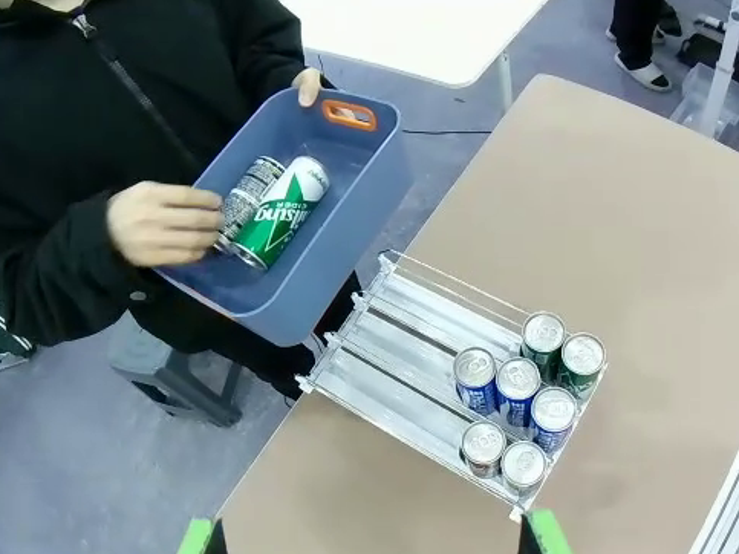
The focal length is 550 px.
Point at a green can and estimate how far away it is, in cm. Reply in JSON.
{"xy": [288, 202], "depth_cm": 58.0}
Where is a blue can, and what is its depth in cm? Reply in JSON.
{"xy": [519, 378], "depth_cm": 61.4}
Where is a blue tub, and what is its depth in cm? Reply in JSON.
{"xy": [282, 302], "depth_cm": 51.4}
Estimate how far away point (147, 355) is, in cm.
151.7
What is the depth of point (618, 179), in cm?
83.4
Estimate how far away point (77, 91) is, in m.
0.51
